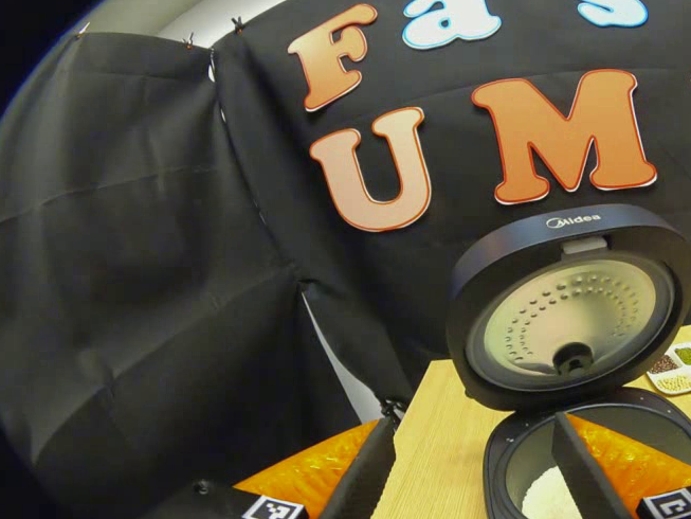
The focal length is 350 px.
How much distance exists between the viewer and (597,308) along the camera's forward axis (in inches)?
9.10

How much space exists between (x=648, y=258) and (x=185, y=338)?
2.604ft

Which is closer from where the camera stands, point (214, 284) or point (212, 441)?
point (212, 441)

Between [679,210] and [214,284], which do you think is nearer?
[679,210]

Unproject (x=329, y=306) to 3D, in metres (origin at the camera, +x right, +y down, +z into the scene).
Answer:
(-0.056, 0.171, 1.100)

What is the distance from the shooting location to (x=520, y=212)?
26.17 inches

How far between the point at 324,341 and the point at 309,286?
0.22 meters

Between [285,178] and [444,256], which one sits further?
[285,178]

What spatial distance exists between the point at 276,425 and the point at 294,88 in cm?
106.5

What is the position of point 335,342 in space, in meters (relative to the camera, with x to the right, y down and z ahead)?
(-0.043, 0.316, 1.130)

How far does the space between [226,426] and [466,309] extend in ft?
2.30

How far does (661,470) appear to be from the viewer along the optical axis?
1.93 inches

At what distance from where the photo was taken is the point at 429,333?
3.114ft

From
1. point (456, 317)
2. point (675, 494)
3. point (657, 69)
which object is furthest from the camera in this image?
point (657, 69)

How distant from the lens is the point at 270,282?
3.253 feet

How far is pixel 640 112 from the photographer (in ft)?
1.44

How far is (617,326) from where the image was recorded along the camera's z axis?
0.24 meters

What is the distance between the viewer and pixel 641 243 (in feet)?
0.54

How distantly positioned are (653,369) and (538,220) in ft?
1.82

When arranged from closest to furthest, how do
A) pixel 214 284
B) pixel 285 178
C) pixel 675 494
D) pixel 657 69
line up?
pixel 675 494 < pixel 657 69 < pixel 214 284 < pixel 285 178

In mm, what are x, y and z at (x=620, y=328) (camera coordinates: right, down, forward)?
(259, 76, 238)

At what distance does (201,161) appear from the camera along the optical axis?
34.80 inches

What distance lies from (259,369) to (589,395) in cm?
76.9
